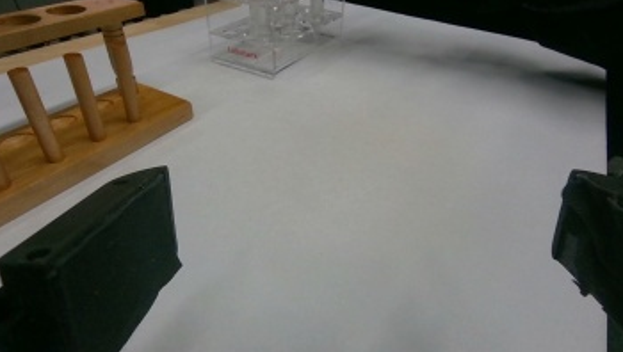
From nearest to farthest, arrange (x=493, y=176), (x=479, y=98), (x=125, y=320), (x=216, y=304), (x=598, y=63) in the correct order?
(x=125, y=320) → (x=216, y=304) → (x=493, y=176) → (x=479, y=98) → (x=598, y=63)

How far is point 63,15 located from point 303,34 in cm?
26.8

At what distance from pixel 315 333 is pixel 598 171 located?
24.5 centimetres

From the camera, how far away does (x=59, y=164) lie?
241 millimetres

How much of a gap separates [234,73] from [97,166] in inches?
7.06

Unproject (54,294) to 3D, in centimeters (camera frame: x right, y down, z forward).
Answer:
(-3.8, 1.7, 5.9)

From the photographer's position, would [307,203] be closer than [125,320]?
No

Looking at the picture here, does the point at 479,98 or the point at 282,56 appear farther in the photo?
the point at 282,56

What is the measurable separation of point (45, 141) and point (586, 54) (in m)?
0.489

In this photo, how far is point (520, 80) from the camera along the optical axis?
16.02 inches

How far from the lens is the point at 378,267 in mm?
205

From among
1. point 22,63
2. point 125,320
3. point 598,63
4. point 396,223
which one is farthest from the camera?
point 22,63

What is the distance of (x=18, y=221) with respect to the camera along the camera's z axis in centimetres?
22.4

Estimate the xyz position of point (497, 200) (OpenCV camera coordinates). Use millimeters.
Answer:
(123, 16, 250)

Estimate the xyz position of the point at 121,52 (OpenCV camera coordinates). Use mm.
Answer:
(-123, -81, 255)

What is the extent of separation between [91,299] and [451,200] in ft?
0.735

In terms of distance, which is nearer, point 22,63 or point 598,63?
point 598,63

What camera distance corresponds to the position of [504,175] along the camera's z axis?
0.890ft

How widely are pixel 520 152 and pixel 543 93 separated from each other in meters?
0.133

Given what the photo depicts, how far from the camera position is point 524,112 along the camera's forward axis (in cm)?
34.8

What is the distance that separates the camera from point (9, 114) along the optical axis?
0.313m

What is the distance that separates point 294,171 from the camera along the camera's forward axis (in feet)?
0.885

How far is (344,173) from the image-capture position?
10.64 inches
